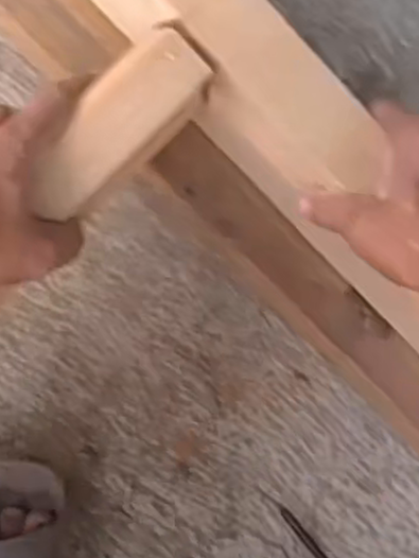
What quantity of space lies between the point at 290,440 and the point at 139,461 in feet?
0.42

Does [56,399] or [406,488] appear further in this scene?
[406,488]

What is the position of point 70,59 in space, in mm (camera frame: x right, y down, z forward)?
(-97, -152, 550)

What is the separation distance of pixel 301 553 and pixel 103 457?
0.627 feet

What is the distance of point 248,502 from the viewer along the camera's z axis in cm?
66.2

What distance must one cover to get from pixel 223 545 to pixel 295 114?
1.222 feet

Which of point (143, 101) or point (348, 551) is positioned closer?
point (143, 101)

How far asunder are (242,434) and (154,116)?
1.006 ft

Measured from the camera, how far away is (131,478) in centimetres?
64.0

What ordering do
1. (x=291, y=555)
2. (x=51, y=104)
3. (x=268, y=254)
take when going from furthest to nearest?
1. (x=291, y=555)
2. (x=268, y=254)
3. (x=51, y=104)

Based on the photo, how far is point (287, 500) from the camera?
66.8cm

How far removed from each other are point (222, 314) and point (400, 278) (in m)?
0.22

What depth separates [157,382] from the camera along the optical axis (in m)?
0.64

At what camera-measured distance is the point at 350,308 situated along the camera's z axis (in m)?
0.61

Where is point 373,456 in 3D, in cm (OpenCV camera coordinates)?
(14.1, 15.3, 68.6)

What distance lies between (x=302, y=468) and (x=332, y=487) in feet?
0.11

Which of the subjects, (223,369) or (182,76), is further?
(223,369)

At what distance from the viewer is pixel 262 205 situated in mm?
579

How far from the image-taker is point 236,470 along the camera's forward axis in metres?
0.66

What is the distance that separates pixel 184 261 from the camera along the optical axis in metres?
0.63

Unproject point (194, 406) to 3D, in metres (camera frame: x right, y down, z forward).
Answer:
(-0.013, 0.105, 0.650)

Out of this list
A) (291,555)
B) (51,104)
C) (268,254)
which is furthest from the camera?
(291,555)

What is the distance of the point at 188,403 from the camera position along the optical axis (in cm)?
64.9
